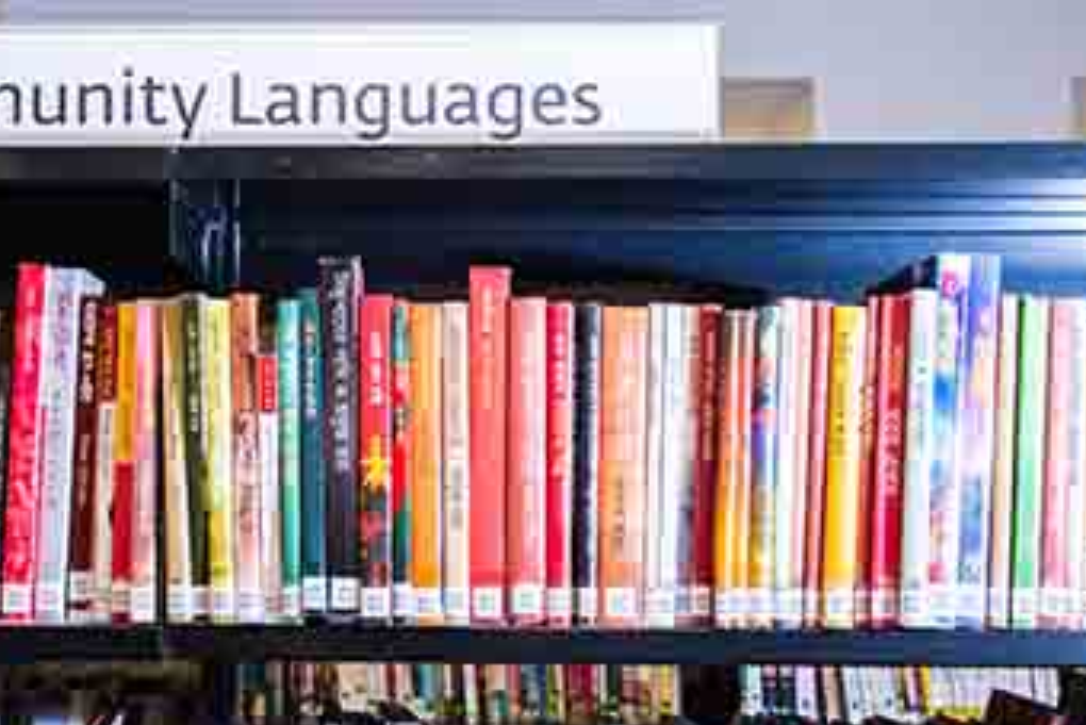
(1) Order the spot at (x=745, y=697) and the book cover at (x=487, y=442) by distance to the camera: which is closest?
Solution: the book cover at (x=487, y=442)
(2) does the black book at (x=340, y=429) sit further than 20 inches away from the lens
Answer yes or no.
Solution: yes
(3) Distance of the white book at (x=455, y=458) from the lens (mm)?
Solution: 1269 millimetres
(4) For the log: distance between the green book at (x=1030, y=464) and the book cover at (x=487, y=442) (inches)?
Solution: 14 inches
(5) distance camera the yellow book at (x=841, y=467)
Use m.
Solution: 1.26 metres
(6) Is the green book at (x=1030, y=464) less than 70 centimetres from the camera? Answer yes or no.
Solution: no
